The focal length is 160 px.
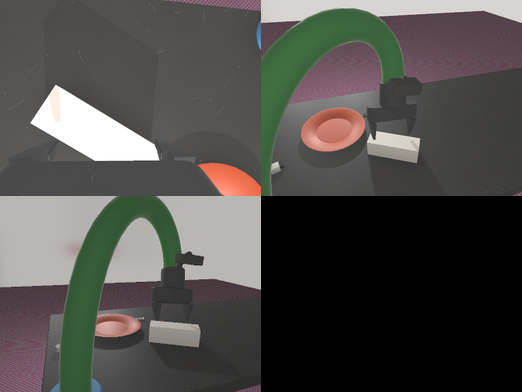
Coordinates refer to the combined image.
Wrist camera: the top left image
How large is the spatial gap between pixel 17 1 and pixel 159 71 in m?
0.213

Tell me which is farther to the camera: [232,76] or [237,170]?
[232,76]

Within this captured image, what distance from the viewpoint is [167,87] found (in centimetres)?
23.9

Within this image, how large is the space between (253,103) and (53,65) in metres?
0.298

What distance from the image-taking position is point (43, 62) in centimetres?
20.5

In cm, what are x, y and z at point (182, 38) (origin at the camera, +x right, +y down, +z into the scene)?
(7.6, -8.8, 24.9)

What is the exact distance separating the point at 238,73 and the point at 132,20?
179mm

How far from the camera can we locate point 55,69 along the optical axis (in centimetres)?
20.8

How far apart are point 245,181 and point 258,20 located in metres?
0.244

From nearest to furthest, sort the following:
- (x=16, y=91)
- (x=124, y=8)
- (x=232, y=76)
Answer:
(x=16, y=91)
(x=124, y=8)
(x=232, y=76)

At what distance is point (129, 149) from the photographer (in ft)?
0.571

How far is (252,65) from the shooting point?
27.0 centimetres

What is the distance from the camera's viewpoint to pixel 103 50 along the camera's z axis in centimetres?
22.3

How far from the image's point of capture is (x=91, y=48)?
0.721 feet

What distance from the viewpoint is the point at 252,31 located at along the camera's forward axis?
0.899 ft

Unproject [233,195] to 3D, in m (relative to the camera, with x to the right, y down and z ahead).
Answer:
(0.144, 0.137, 0.243)

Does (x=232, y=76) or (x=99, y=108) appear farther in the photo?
(x=232, y=76)

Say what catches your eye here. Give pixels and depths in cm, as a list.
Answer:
- block (90, 130): 16.7 cm
